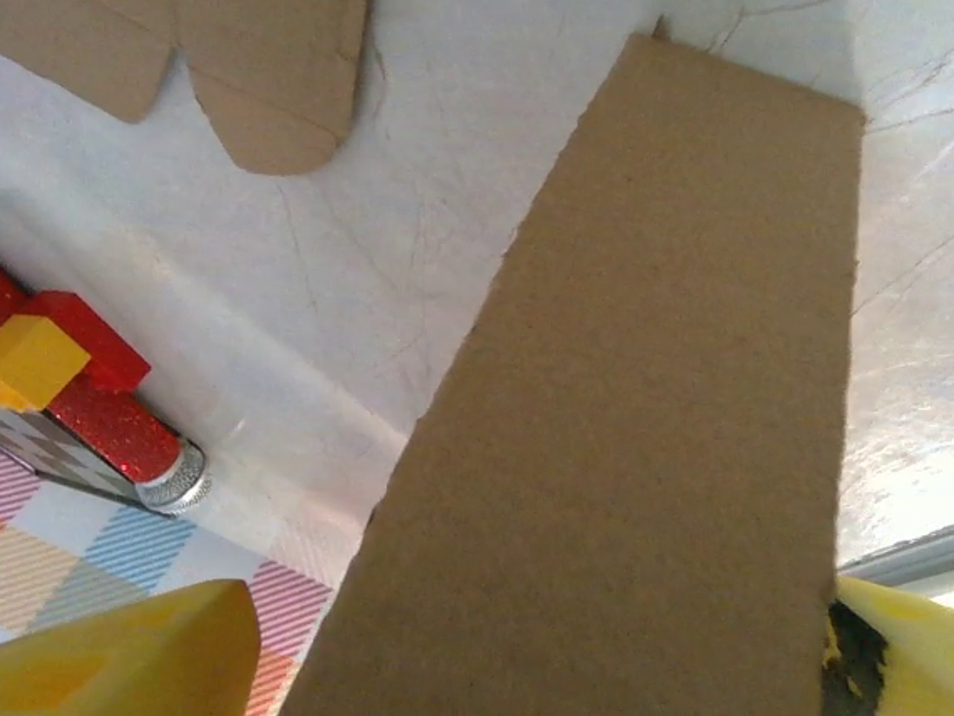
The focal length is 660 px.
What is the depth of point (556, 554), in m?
0.077
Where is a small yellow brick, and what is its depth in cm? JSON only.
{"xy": [30, 360], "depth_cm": 33.5}
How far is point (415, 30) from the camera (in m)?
0.158
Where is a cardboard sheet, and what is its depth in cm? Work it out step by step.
Position in the image: (589, 577)
Edge pixels: (445, 380), (833, 564)
Size in the image = √((833 - 445)² + (564 - 380)²) = 429 px
Actual size ≈ 5.4 cm
Distance from the camera = focal length · actual size / size in the image = 660 · 5.4 / 429 = 8.3 cm
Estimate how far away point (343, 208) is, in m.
0.219
